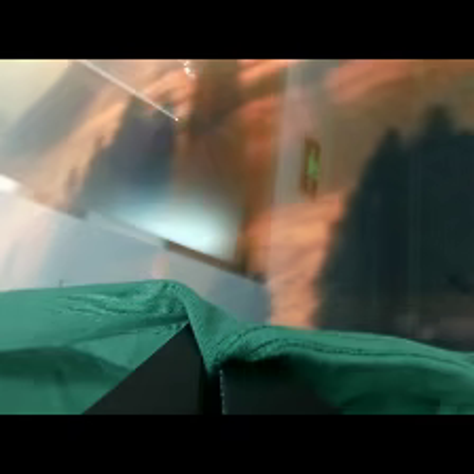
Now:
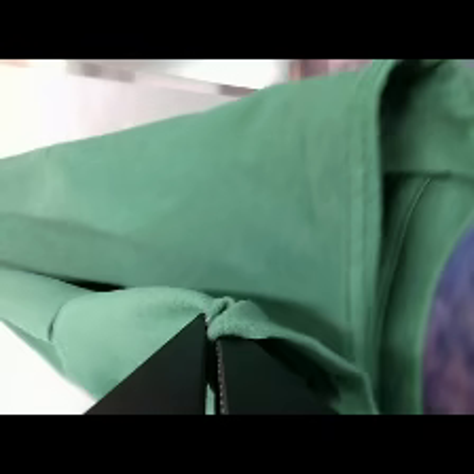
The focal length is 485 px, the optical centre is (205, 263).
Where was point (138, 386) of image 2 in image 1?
on the gripper
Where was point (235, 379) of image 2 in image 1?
on the gripper
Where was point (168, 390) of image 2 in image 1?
on the gripper
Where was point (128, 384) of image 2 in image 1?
on the gripper
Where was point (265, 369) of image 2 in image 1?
on the gripper
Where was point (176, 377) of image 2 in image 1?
on the gripper
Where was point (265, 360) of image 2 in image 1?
on the gripper
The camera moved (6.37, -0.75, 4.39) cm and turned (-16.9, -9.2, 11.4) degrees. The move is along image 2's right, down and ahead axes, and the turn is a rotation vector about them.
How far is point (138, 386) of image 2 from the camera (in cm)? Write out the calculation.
Same point in image 1: it moves with the camera, so can't triangulate
Estimated depth ~ 13.3 cm
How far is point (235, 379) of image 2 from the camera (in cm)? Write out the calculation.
Same point in image 1: it moves with the camera, so can't triangulate
Estimated depth ~ 14.8 cm
